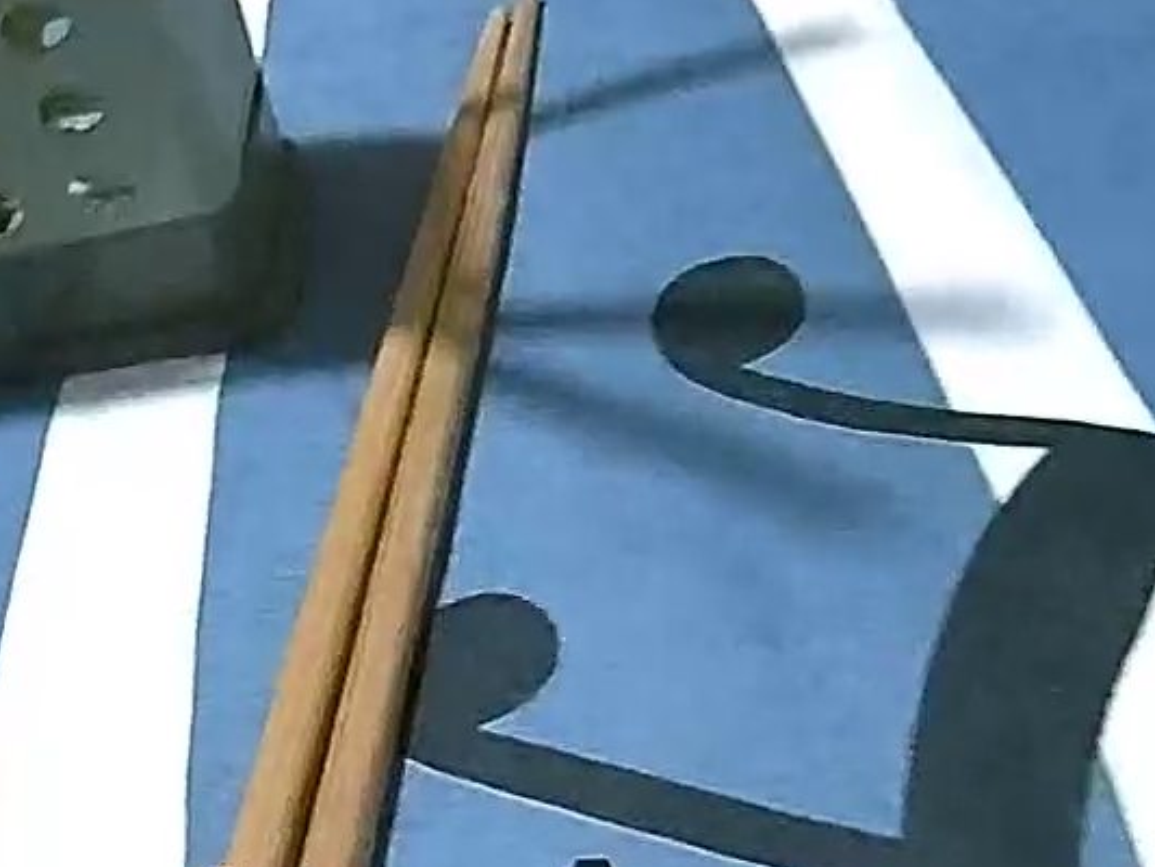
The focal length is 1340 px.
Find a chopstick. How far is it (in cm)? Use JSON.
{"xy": [306, 831], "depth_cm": 14.7}
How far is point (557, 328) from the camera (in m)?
0.20
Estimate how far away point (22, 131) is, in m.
0.18
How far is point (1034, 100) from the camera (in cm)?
21.8
